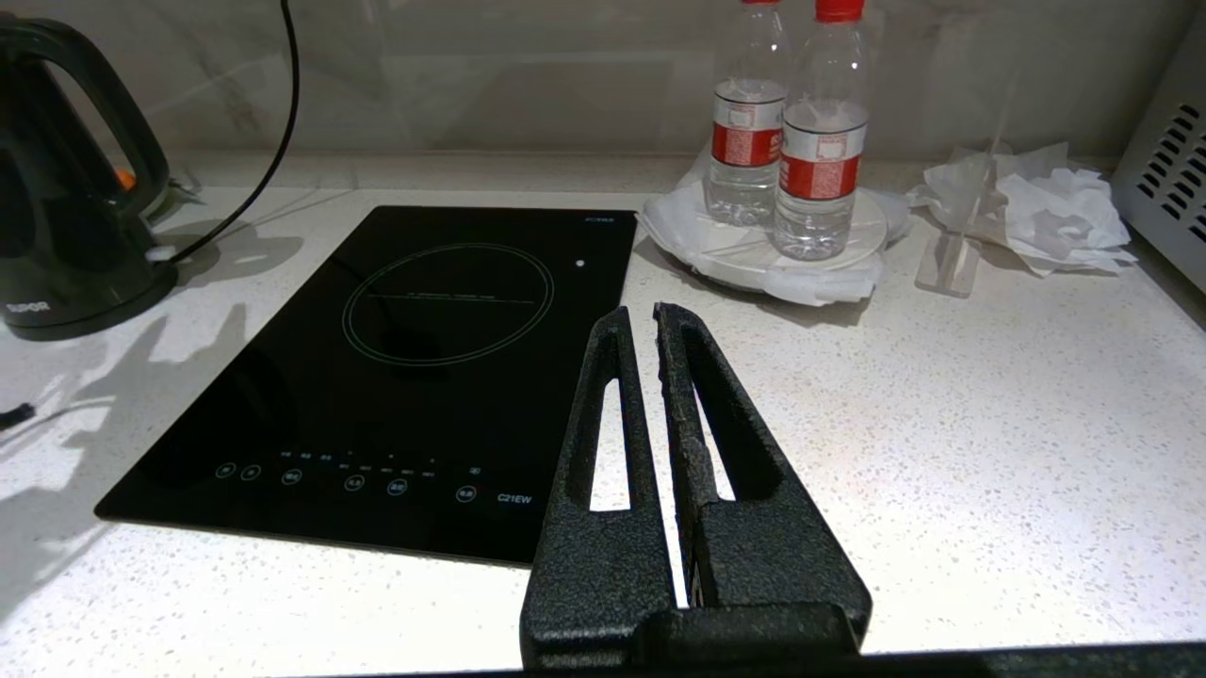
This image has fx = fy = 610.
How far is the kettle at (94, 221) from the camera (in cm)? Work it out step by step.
True span ≈ 24.4 cm
Edges: (94, 45), (94, 330)
Span in the image = 330 − 45 = 285 px
Depth = focal length × true span ÷ span in the image = 610 × 24.4 ÷ 285 = 52.2 cm
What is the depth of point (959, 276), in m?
0.535
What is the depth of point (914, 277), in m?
0.547
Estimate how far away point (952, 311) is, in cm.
50.6
